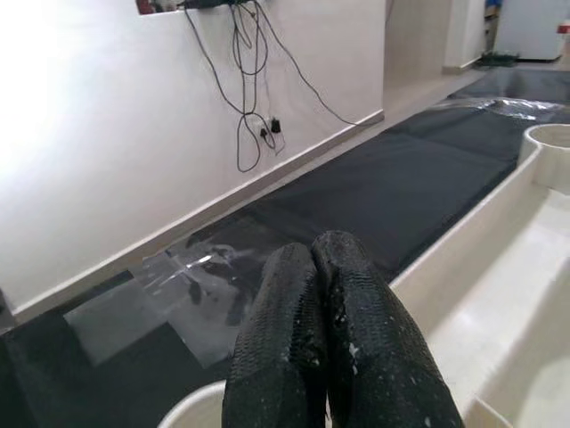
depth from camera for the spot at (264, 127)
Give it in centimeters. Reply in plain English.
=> The spot at (264, 127) is at a depth of 168.7 centimeters.
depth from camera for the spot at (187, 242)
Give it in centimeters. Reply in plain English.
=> The spot at (187, 242) is at a depth of 33.0 centimeters.
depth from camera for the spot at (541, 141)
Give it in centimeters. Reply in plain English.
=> The spot at (541, 141) is at a depth of 31.5 centimeters.
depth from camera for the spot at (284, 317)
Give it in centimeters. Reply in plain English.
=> The spot at (284, 317) is at a depth of 6.4 centimeters.
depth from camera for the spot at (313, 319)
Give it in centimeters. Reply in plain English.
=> The spot at (313, 319) is at a depth of 6.6 centimeters.
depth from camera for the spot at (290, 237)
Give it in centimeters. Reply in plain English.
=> The spot at (290, 237) is at a depth of 32.4 centimeters.
